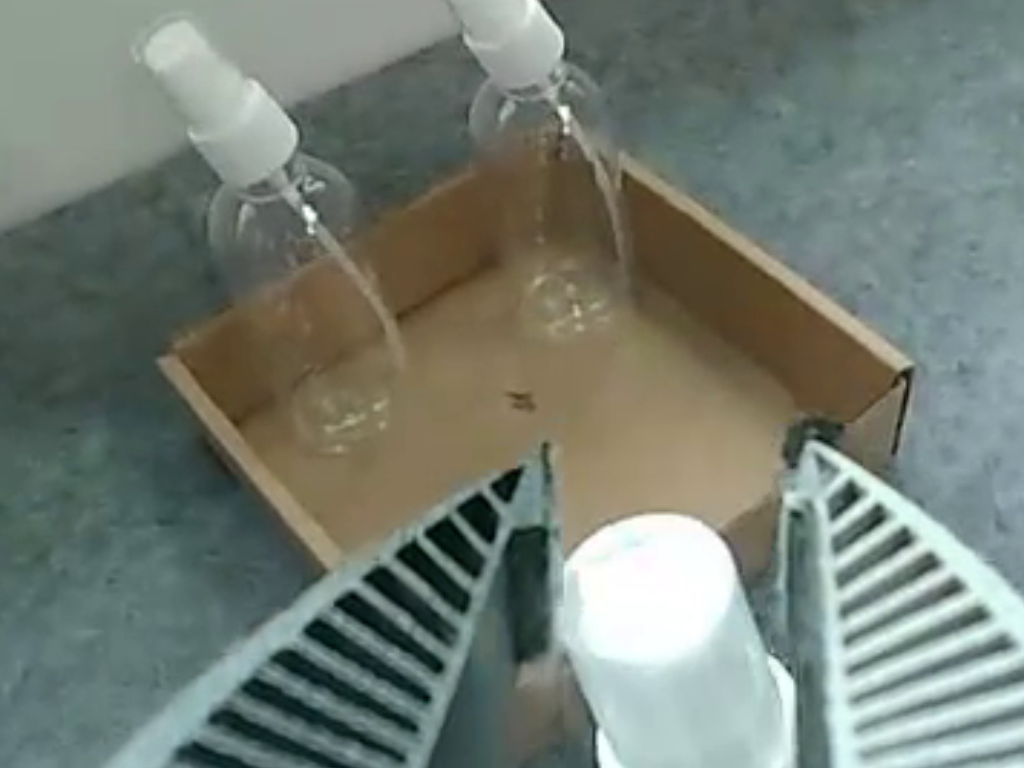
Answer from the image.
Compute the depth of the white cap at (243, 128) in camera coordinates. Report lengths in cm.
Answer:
31.6 centimeters
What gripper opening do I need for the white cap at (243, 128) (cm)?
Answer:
1.8 centimeters
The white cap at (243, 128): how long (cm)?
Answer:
4.3 centimeters
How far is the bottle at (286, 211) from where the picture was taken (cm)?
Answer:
34.1 centimeters
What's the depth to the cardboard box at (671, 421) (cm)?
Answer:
39.7 centimeters
